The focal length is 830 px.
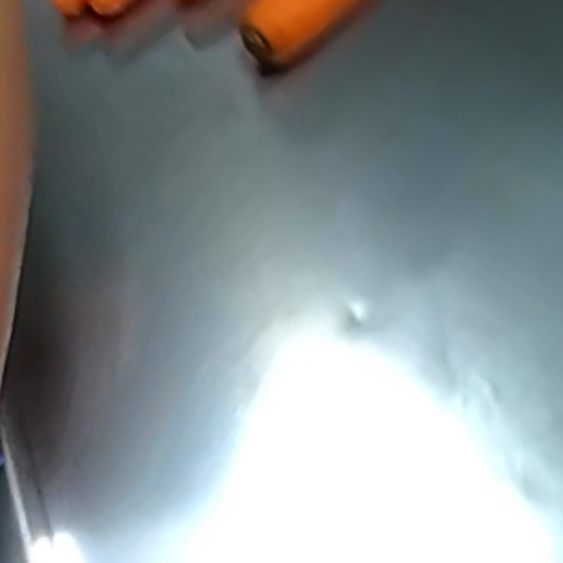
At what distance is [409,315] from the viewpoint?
1.646 feet

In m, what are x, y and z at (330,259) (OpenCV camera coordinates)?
(0.031, -0.014, 0.528)

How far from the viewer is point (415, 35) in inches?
30.57

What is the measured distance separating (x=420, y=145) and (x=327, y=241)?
30.6 cm

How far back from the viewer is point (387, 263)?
51.7cm

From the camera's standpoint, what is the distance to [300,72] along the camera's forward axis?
82.5 centimetres

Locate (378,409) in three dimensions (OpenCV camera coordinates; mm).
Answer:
(58, 77, 501)

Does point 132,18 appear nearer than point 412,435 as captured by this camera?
No

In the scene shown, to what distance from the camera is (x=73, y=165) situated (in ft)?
1.867

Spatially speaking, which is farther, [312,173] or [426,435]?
[312,173]

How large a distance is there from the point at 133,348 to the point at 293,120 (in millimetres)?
192

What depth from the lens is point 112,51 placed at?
611 mm

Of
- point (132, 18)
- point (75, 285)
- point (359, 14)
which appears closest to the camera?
point (75, 285)

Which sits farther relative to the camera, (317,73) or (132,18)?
(317,73)

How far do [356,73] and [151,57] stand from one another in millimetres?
267

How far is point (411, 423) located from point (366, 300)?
3.05 inches

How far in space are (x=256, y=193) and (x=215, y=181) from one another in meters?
0.030

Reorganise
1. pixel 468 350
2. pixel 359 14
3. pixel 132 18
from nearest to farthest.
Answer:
pixel 468 350 → pixel 132 18 → pixel 359 14

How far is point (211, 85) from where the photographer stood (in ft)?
1.923

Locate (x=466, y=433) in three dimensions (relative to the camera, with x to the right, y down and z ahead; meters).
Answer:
(0.107, 0.088, 0.485)

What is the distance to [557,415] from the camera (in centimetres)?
47.5

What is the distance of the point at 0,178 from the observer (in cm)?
34.8

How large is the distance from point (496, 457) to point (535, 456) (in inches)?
0.84
